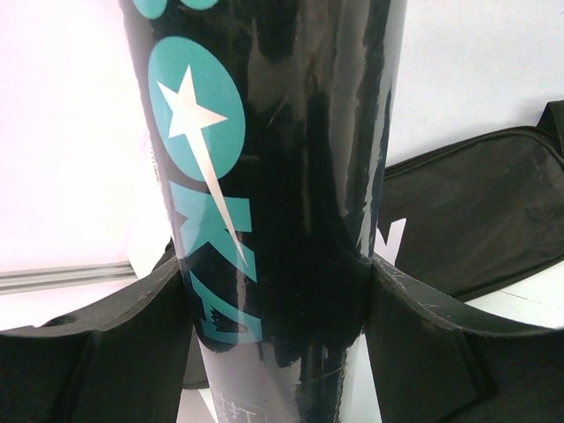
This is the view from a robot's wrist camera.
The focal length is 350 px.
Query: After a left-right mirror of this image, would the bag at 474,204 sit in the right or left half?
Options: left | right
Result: left
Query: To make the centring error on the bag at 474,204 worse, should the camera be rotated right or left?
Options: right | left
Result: left
